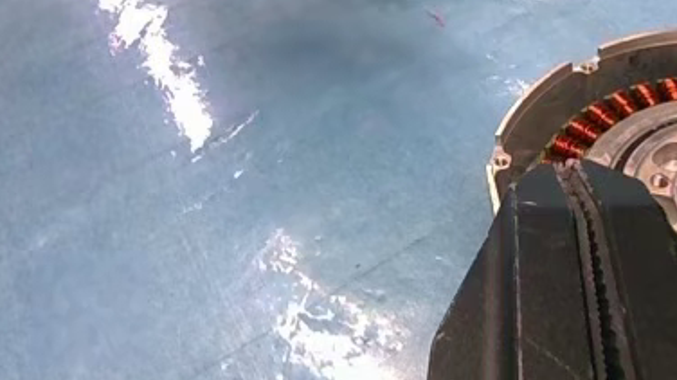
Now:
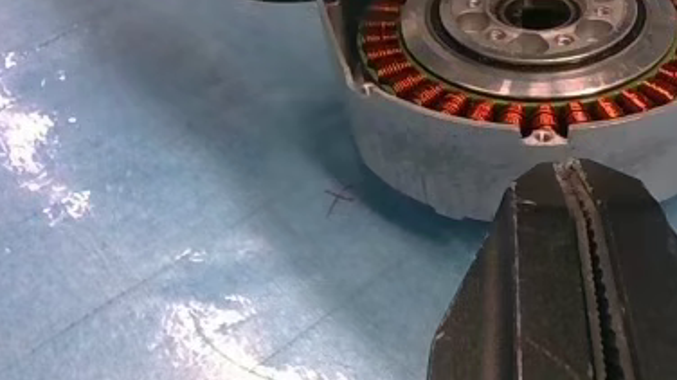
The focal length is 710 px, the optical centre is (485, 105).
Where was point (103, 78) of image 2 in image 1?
[271, 190]
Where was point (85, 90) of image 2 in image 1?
[253, 205]
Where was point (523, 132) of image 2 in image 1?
out of view
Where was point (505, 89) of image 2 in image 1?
out of view
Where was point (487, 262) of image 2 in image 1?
on the gripper
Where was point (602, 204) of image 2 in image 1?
on the gripper
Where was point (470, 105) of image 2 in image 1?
out of view
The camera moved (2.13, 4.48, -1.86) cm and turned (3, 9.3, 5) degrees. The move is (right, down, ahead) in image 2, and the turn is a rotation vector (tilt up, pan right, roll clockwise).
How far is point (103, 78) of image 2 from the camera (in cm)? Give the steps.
Match in image 1: (271, 190)
Lens distortion: small
Corrected for the turn = (271, 190) rotated by (-3, -9.3, -5) degrees = (146, 260)
Shift in y = 260 - 78 = 182 px
Pixels from centre = 260 - 105 = 155 px
Depth = (focal length · move down - pixels from centre · move ahead) / shift = (710 · 4.48 - 155 · (-1.86)) / 182 = (3180.8 - (-288.3)) / 182 = 3469.1 / 182 = 19.1 cm
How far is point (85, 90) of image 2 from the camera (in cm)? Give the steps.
Match in image 1: (253, 205)
Lens distortion: small
Corrected for the turn = (253, 205) rotated by (-3, -9.3, -5) degrees = (126, 278)
Shift in y = 278 - 90 = 188 px
Pixels from centre = 278 - 105 = 173 px
Depth = (focal length · move down - pixels from centre · move ahead) / shift = (710 · 4.48 - 173 · (-1.86)) / 188 = (3180.8 - (-321.78)) / 188 = 3502.58 / 188 = 18.6 cm
